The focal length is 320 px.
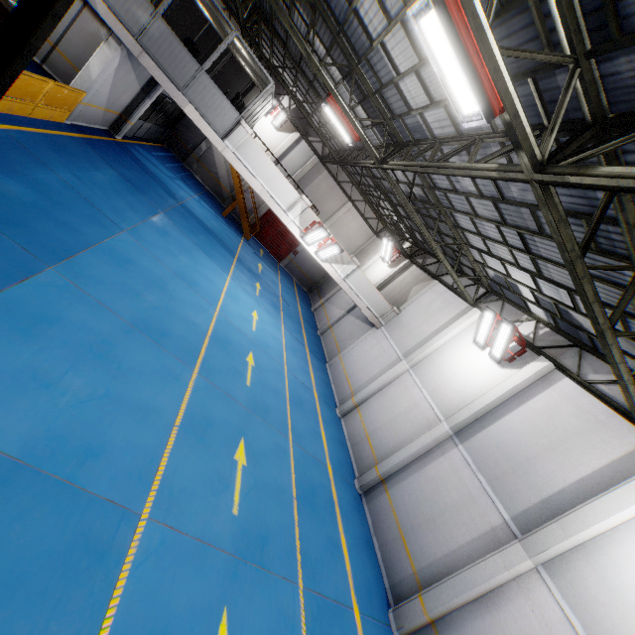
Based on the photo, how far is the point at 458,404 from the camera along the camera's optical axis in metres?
11.7

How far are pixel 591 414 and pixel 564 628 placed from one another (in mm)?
5017

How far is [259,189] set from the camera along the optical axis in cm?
1409

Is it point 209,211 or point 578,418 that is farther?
point 209,211

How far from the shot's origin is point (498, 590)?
301 inches

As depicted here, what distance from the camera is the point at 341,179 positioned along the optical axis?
25.7m

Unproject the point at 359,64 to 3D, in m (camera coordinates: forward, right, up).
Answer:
(9.98, 1.33, 7.93)

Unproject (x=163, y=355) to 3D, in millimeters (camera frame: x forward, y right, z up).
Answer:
(8164, -3967, -982)

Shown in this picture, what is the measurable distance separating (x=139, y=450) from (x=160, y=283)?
19.6 ft

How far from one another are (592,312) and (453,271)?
7998 millimetres

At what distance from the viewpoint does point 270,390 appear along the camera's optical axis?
11.5 m

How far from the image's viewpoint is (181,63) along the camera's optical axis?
1187 centimetres

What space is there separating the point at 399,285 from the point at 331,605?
53.6 feet

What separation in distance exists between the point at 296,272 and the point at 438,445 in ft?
67.3

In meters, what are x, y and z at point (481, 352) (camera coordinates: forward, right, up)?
(12.50, 6.46, -1.39)

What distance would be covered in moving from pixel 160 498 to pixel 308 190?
2433 cm

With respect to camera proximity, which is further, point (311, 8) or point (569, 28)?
point (311, 8)

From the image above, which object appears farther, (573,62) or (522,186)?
(522,186)

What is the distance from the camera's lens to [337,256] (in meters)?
16.0

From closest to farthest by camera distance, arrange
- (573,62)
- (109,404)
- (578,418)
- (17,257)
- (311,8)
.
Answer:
(573,62), (109,404), (17,257), (578,418), (311,8)

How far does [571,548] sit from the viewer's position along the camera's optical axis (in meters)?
7.32

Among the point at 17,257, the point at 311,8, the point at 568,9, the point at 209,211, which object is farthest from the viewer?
the point at 209,211

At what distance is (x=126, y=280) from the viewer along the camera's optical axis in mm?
9000
